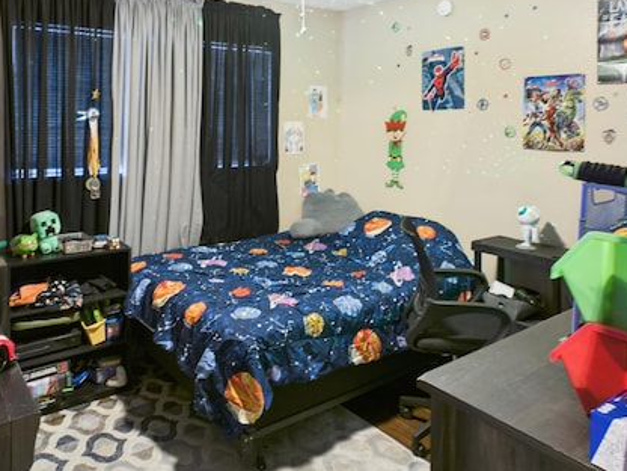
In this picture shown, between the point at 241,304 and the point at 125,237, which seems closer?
the point at 241,304

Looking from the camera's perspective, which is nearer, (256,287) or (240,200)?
(256,287)

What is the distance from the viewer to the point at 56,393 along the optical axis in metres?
2.72

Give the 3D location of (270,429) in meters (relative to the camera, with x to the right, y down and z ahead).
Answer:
(-0.20, 0.83, 2.41)

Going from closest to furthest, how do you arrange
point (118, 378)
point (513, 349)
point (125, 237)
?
point (513, 349) → point (118, 378) → point (125, 237)

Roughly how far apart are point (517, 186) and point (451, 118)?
25.2 inches

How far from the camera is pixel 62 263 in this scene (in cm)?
297

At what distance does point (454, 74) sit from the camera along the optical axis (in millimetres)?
3733

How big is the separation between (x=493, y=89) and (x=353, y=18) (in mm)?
1402

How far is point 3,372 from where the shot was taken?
1.00 meters

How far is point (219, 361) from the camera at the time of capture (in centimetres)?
233

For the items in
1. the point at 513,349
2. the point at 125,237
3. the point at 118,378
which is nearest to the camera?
the point at 513,349

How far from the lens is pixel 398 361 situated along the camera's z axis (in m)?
3.01

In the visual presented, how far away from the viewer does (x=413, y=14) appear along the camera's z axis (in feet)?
12.8

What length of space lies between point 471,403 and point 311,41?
366 centimetres

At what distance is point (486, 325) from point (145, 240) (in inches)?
86.8

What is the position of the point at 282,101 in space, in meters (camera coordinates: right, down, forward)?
(-0.25, -1.06, 4.21)

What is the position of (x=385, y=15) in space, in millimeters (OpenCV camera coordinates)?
(543, -1684, 4087)

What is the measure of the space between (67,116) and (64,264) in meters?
0.90

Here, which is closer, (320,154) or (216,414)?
(216,414)

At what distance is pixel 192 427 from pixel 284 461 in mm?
489

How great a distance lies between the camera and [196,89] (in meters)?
3.65

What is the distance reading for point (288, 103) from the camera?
4.25 meters
